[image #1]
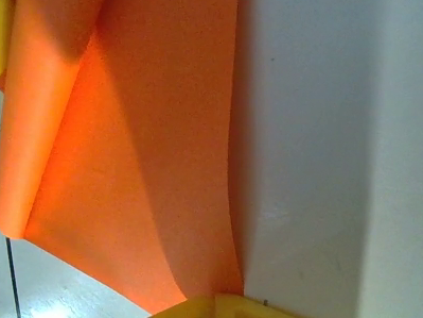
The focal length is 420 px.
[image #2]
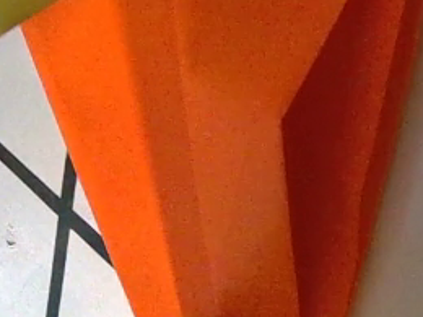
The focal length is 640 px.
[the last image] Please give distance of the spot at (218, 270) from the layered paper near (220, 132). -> 2.0 cm
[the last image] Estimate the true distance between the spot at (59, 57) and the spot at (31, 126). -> 2.0 cm
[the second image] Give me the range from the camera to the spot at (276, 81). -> 7.7 cm
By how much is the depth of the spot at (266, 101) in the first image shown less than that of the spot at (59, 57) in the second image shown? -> 3.5 cm
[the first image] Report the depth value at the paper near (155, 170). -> 9.6 cm
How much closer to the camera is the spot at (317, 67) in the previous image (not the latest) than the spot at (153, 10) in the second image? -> 2.3 cm
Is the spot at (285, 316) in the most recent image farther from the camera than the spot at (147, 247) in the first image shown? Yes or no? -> no
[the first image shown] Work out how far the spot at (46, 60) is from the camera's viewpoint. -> 9.3 cm
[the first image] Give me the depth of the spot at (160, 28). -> 8.3 cm
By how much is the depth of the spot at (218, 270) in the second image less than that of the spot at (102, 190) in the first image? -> 2.1 cm
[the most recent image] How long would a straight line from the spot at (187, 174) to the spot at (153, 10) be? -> 2.4 cm
